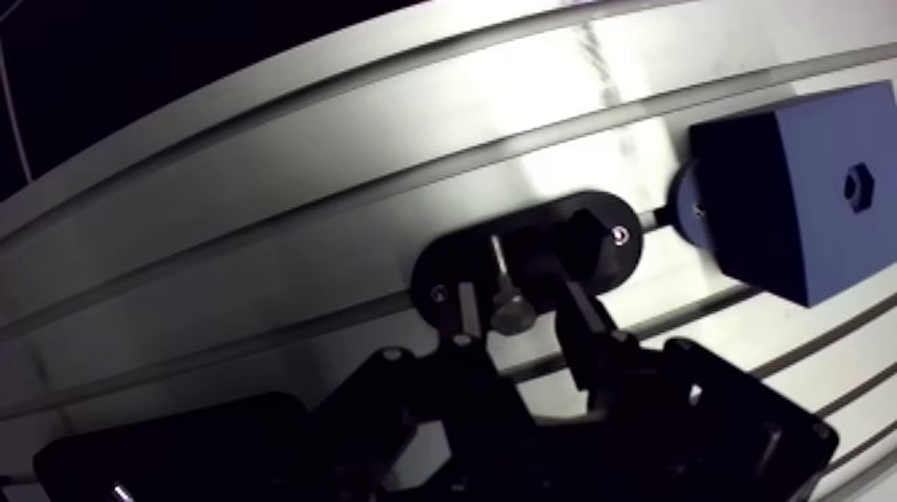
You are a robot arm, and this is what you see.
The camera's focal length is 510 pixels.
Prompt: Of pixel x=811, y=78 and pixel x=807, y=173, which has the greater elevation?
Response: pixel x=807, y=173

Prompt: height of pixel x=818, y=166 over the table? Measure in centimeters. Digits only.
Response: 6.9

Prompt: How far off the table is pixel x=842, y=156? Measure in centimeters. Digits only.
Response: 6.9

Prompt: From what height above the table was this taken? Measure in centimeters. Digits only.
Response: 22.1

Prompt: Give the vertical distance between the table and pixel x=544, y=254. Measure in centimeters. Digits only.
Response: 2.2

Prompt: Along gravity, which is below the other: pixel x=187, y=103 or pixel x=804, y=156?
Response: pixel x=187, y=103

